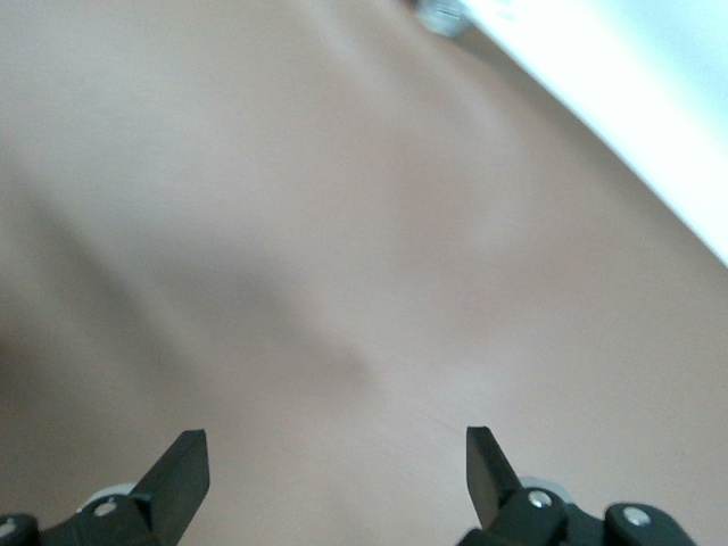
Check which of the point at (x=248, y=431) and the point at (x=518, y=52) is farther from the camera.
point at (x=518, y=52)

Please tell me the depth of the point at (x=471, y=251) as seen from the camera. In mm, please. Number only.
329

How far off is the point at (x=626, y=99) from whoever took this picture (mm)? Number only.
322

